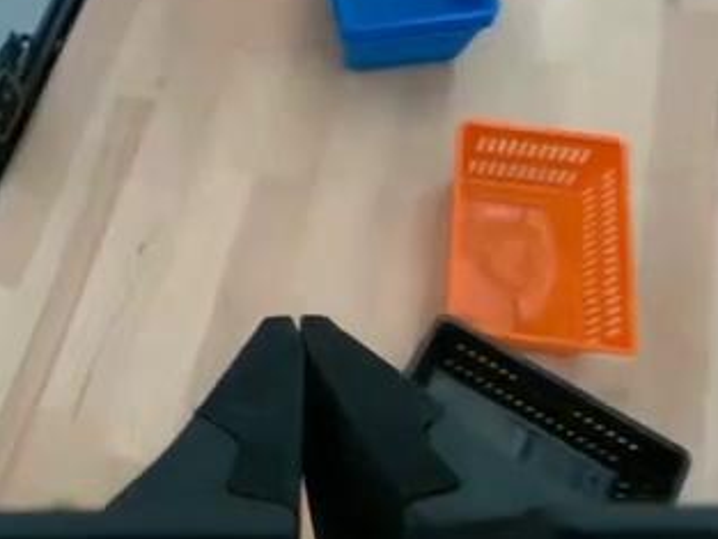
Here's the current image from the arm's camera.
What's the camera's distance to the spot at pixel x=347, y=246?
54.3 cm

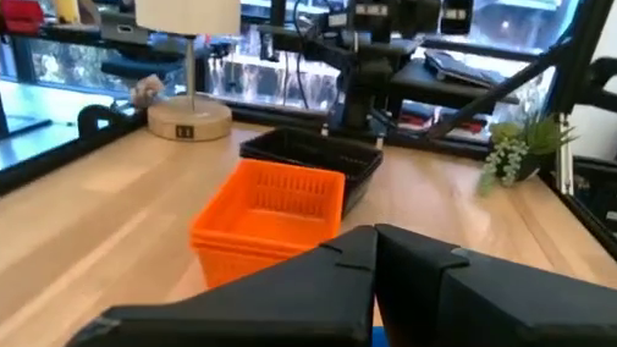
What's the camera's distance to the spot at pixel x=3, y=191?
47.0 cm

